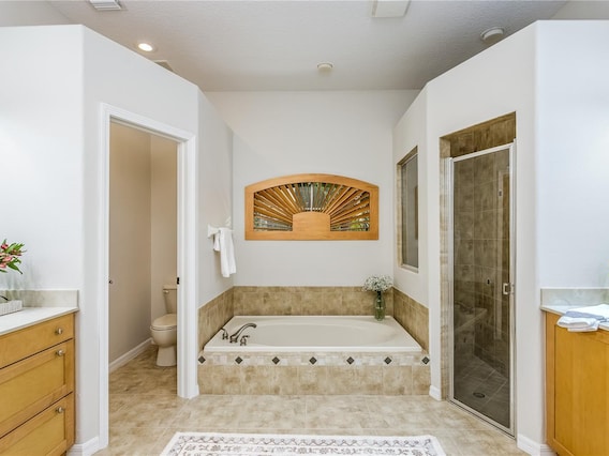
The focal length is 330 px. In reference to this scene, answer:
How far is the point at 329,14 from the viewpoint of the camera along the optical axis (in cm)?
236

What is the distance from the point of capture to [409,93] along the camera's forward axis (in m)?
3.61

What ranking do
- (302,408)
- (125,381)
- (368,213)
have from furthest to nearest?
(368,213)
(125,381)
(302,408)

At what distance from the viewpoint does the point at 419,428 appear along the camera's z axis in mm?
2182

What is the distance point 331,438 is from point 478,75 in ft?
8.42

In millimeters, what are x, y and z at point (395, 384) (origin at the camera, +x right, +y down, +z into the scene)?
(723, 1252, 2631)

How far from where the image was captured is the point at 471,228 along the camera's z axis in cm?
241

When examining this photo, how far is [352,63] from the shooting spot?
303cm

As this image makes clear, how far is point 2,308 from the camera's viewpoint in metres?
1.75

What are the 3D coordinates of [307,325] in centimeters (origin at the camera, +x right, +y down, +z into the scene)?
(3, 101, 340)

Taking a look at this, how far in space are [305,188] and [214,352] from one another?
1.90 m

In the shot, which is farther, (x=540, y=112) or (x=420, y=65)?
(x=420, y=65)

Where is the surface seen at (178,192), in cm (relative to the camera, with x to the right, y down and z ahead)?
(-99, -28, 261)

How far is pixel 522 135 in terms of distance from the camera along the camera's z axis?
78.7 inches

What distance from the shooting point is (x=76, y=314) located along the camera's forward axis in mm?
1925

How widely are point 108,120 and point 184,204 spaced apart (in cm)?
78

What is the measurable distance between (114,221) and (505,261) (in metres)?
3.31

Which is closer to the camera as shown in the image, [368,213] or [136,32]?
[136,32]

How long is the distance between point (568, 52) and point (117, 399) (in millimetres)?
3870

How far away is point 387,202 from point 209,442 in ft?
8.86

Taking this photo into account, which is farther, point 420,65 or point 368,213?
point 368,213

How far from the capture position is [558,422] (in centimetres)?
181

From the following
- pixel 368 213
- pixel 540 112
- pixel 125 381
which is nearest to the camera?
pixel 540 112
